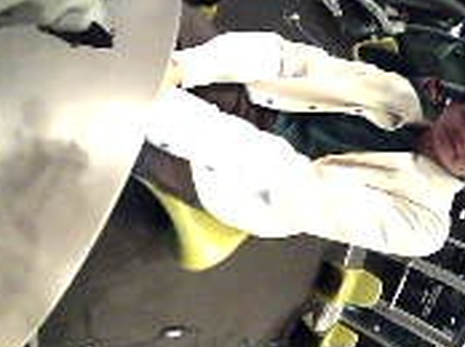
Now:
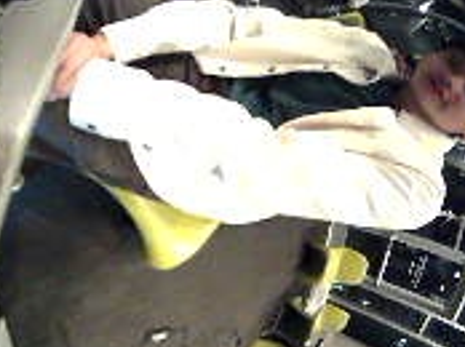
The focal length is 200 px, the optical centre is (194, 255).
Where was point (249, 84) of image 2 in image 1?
[291, 117]
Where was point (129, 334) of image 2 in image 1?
[146, 328]
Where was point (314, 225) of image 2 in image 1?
[333, 246]
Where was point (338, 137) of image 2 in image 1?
[362, 174]
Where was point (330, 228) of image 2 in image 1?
[349, 249]
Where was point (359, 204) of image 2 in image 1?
[374, 232]
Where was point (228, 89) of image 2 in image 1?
[273, 120]
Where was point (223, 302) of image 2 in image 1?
[238, 309]
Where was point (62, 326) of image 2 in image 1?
[86, 312]
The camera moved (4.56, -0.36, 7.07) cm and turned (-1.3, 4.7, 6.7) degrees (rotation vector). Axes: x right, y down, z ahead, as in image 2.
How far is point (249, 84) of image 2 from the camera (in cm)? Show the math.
Same point in image 1: (291, 117)
Lens distortion: too large to triangulate
Estimated depth ≈ 33.3 cm
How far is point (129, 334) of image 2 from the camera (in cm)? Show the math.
Same point in image 1: (146, 328)
Lens distortion: too large to triangulate
Estimated depth ≈ 113.6 cm
